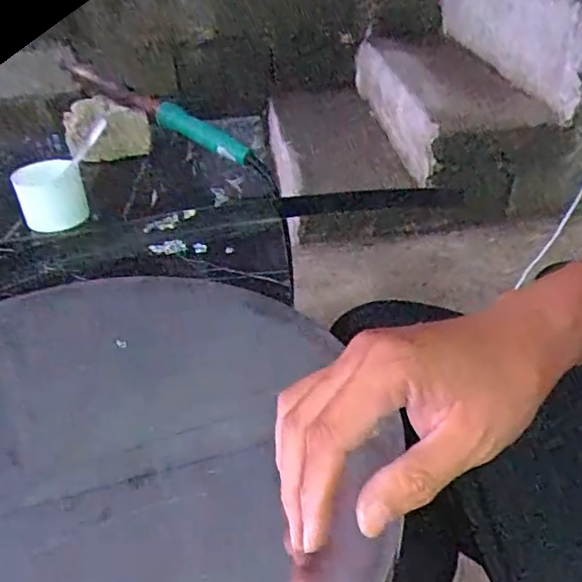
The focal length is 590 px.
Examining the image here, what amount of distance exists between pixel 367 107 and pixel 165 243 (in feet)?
6.46

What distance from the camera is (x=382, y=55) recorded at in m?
1.95

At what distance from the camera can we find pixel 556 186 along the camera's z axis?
1.72 m

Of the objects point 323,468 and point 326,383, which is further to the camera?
point 326,383

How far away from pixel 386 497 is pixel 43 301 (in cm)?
35.6

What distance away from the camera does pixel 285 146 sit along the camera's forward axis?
2.18m

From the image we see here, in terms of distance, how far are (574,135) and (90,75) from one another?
54.62 inches

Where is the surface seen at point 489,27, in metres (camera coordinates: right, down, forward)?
(0.689, -0.912, 2.039)

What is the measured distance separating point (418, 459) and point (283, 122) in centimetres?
203.2

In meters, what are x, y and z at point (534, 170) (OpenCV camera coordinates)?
(0.692, -0.341, 1.669)

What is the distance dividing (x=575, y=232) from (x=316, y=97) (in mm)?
1119

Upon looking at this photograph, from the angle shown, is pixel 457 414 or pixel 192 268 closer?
pixel 457 414

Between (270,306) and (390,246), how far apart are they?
1.23 metres

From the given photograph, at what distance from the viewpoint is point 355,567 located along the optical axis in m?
0.29

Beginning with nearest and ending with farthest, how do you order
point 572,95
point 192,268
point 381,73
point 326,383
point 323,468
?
point 323,468
point 326,383
point 192,268
point 572,95
point 381,73

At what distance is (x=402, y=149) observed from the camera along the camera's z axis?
73.97 inches

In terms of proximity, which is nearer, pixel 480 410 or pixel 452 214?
pixel 480 410

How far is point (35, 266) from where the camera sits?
0.54 metres

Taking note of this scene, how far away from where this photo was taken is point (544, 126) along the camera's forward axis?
1.59m

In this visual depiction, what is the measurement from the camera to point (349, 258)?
161.9cm

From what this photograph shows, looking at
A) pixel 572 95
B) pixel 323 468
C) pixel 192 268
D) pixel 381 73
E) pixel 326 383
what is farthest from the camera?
pixel 381 73

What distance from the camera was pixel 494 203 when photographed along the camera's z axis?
5.511 ft

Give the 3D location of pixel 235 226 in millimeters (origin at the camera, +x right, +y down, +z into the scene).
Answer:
(-56, -65, 593)
